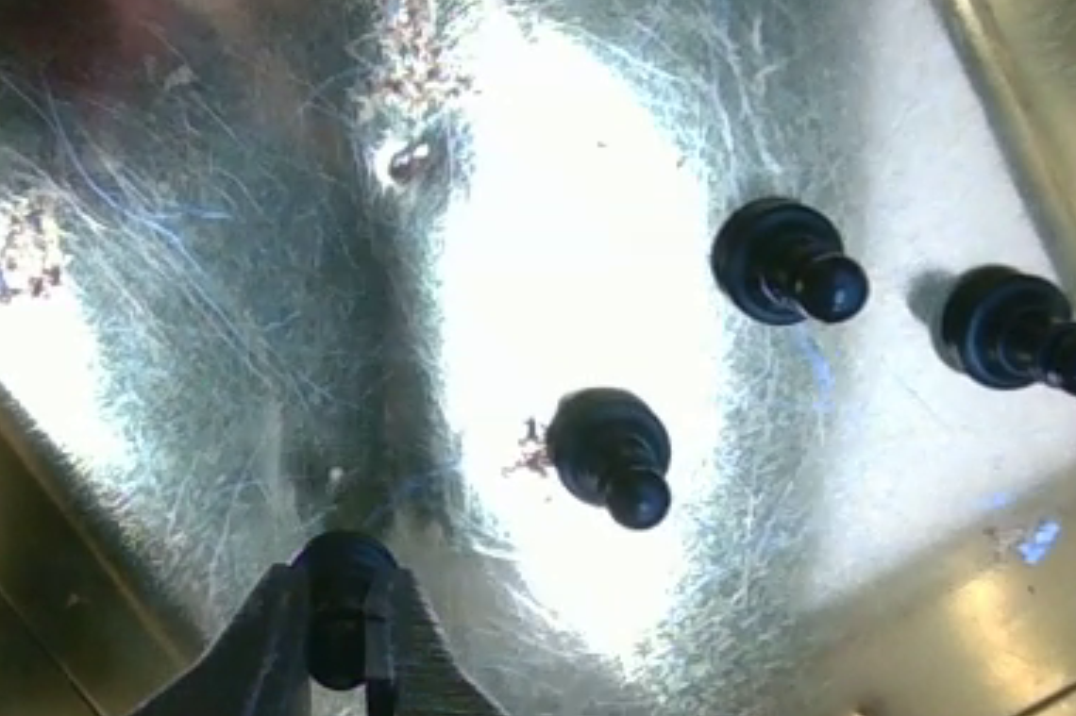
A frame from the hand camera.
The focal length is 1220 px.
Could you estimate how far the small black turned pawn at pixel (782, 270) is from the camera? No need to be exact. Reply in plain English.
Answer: Estimated at 15 centimeters.
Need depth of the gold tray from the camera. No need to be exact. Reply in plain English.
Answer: I'd estimate 16 centimeters.
